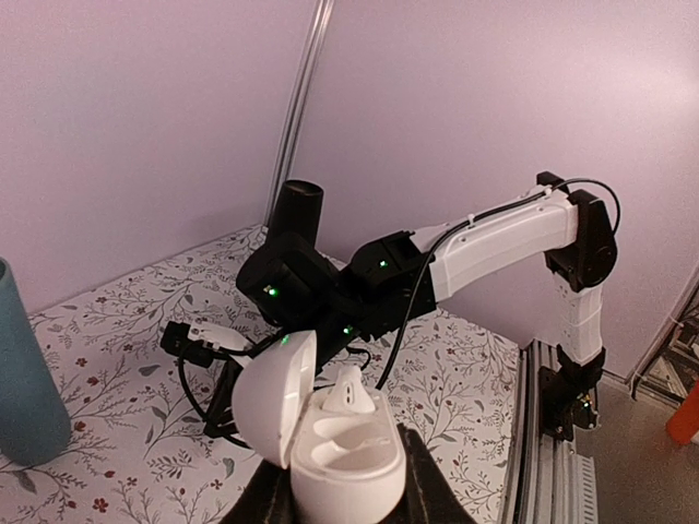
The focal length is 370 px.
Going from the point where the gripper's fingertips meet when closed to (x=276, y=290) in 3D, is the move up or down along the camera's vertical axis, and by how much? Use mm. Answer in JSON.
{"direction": "up", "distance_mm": 24}

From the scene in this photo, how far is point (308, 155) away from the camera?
907 mm

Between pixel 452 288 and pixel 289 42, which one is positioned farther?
pixel 289 42

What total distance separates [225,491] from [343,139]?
29.66 inches

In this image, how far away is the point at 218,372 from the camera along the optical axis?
0.48 metres

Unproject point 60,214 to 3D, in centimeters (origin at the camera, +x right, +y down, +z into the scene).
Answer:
(-42.2, -6.3, 43.7)

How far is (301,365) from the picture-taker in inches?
3.49

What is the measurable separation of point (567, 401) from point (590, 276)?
12.37 inches

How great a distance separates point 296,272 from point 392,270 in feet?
0.28

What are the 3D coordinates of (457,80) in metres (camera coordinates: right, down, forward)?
(0.230, -0.367, 0.692)

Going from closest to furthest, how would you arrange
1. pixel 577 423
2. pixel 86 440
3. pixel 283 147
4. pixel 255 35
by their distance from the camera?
1. pixel 86 440
2. pixel 577 423
3. pixel 255 35
4. pixel 283 147

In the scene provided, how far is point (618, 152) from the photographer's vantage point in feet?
1.92

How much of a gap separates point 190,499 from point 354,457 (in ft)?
1.17

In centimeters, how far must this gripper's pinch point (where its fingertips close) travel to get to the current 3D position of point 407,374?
52.0

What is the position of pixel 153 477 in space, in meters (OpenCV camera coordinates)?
(-0.205, 0.234, 0.311)

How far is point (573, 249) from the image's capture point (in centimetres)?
36.1

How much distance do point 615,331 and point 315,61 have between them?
3.107 ft

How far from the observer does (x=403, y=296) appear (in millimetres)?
319

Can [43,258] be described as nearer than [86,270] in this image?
Yes

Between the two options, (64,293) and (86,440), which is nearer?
(86,440)

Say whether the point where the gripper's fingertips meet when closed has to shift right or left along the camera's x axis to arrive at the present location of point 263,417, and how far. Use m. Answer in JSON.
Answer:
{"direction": "left", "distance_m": 0.018}

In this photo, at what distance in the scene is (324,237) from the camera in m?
0.95

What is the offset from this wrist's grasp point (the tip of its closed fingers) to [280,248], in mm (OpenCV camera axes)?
(-57, -59, 223)

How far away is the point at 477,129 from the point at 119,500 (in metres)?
0.83

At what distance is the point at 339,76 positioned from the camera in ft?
2.65

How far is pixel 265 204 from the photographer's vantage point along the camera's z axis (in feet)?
3.15

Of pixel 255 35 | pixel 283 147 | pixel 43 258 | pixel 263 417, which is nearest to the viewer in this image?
pixel 263 417
